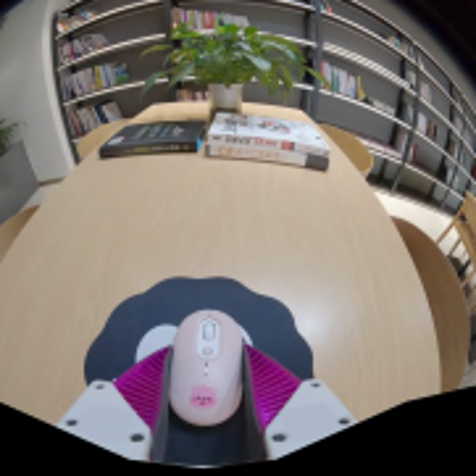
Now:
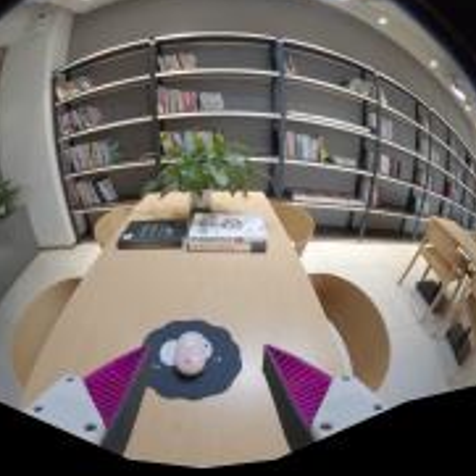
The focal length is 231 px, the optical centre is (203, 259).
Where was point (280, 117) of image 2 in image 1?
[316, 45]
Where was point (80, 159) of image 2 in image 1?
[81, 84]
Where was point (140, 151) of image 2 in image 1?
[151, 71]
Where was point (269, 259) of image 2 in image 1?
[333, 182]
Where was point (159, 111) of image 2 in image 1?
[173, 30]
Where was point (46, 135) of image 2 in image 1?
[44, 67]
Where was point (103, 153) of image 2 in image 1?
[108, 76]
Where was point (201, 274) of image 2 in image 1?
[228, 191]
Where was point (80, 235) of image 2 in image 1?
hidden
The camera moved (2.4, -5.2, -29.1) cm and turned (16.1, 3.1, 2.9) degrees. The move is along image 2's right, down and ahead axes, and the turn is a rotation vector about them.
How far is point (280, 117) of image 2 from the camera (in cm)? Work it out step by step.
Match in image 1: (316, 45)
Lens distortion: too large to triangulate
Depth by eye ≈ 164.3 cm
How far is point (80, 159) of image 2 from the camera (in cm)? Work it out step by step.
Match in image 1: (81, 84)
Lens distortion: too large to triangulate
Depth by eye ≈ 200.3 cm
